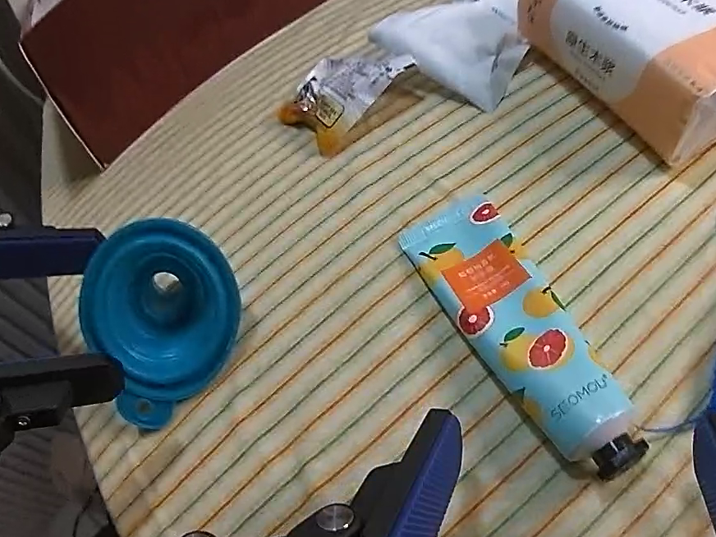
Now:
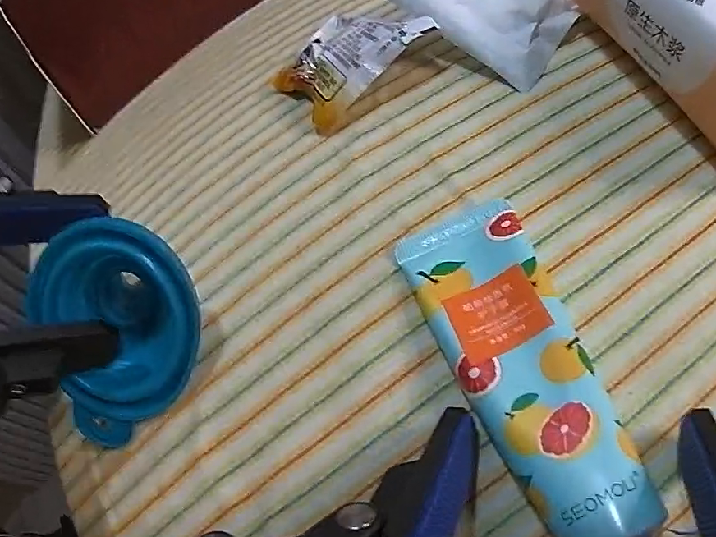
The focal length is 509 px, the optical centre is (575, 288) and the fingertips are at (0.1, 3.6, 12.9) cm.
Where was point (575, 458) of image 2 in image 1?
[557, 368]
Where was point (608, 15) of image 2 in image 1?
[553, 45]
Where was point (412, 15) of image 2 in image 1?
[393, 54]
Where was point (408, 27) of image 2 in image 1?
[392, 64]
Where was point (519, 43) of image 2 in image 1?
[482, 72]
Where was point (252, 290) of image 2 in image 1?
[277, 282]
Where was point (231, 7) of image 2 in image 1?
[226, 53]
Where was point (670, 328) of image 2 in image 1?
[622, 280]
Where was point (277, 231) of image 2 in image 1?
[295, 233]
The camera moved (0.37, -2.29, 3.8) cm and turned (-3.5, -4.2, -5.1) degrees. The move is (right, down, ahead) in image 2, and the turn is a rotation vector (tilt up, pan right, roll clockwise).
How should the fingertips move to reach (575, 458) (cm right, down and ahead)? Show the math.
In image 1: (557, 368)
Lens distortion: small
Corrected for the turn = (557, 368) rotated by (3.5, 4.2, 5.1) degrees = (589, 336)
Shift in y = 336 - 458 = -122 px
Pixels from centre = 336 - 288 = 48 px
Depth = (focal length * move down - pixels from centre * move ahead) / shift = (509 * (-2.29) - 48 * 3.8) / (-122) = (-1165.61 - 182.4) / (-122) = -1348.01 / (-122) = 11.0 cm
Right of the camera: about 0.0 cm
Down from the camera: about 3.9 cm
Offset = (right, down, depth) - fingertips = (0.0, 3.9, 11.0) - (0.1, 3.6, 12.9) = (-0.1, 0.3, -1.9) cm
Would closing now pinch that exact spot? yes
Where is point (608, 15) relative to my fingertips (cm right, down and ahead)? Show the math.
In image 1: (553, 45)
Lens distortion: too large to triangulate
Depth by eye: about 16.5 cm
Right of the camera: about 1.2 cm
Down from the camera: about -9.9 cm
Offset = (right, down, depth) - fingertips = (1.2, -9.9, 16.5) - (0.1, 3.6, 12.9) = (1.1, -13.5, 3.6) cm
Would closing now pinch that exact spot? no
